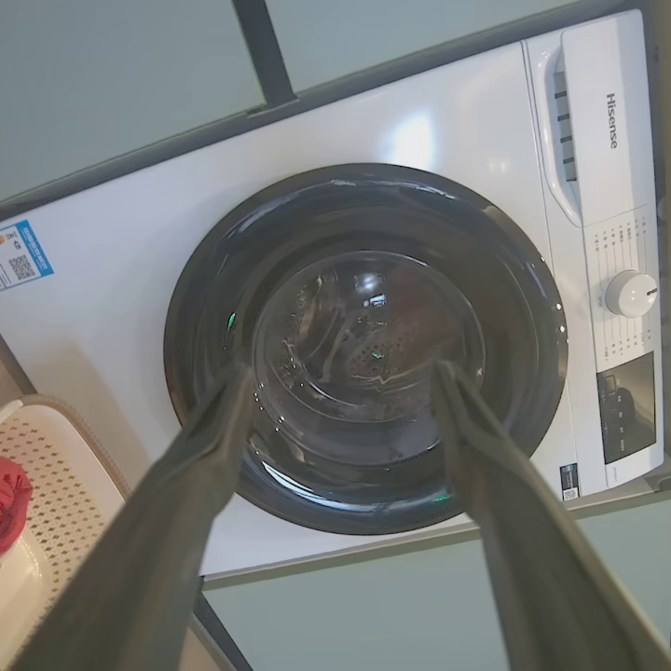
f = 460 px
- Please give distance of the control knob from the door. Use centimetres.
- Estimated: 31.3 cm.
- I'm about to grab the control knob. How wide is it? Use centimetres.
- roughly 5.5 cm
- Let me know the depth of the control knob. Use centimetres.
- 52.4 cm.
- From this vantage point, how far off is the door? Use centimetres.
- Estimated at 58.2 cm.
